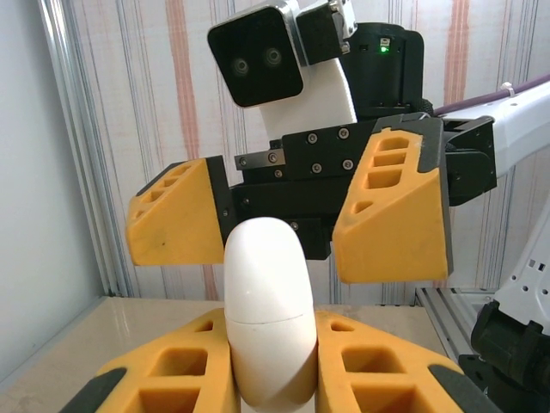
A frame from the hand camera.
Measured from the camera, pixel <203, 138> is 71.9 centimeters away.
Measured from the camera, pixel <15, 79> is 65.8 centimeters away.
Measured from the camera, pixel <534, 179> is 63.6 centimeters away.
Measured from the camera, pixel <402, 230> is 9.1 centimeters away.
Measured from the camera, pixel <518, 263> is 39.6 centimeters away.
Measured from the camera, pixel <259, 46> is 15.3 centimeters away.
